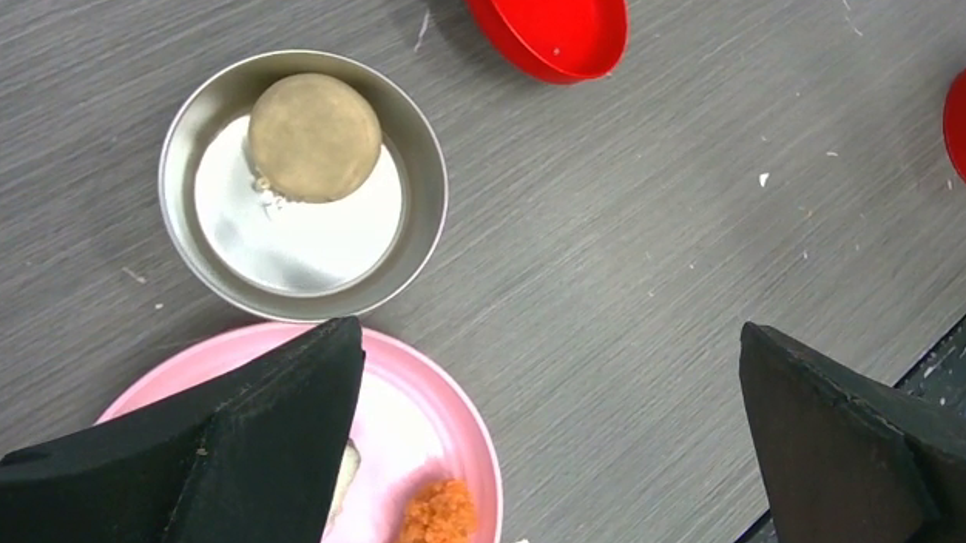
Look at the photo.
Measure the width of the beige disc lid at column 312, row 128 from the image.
5.9 cm.
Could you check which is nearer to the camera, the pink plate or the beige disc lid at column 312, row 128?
The beige disc lid.
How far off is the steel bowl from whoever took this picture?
28.5 cm.
